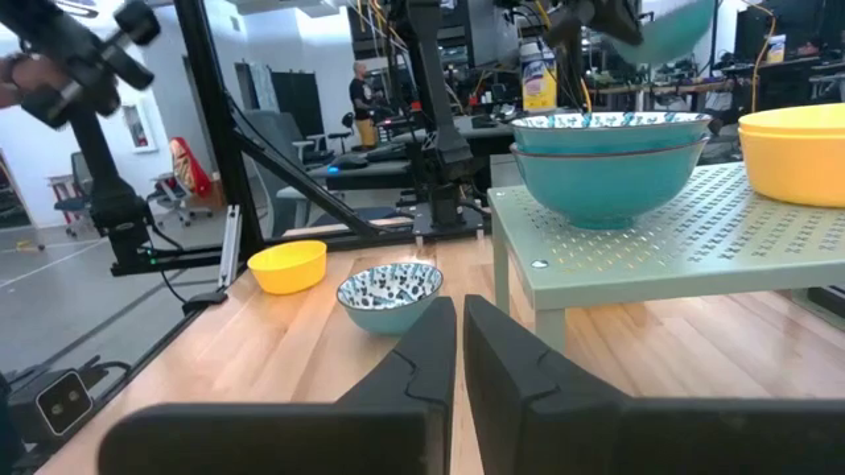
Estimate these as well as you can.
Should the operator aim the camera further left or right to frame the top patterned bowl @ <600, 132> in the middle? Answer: Right
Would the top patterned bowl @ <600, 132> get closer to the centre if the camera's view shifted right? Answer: Yes
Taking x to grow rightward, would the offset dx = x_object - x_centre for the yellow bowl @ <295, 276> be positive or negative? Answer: Negative
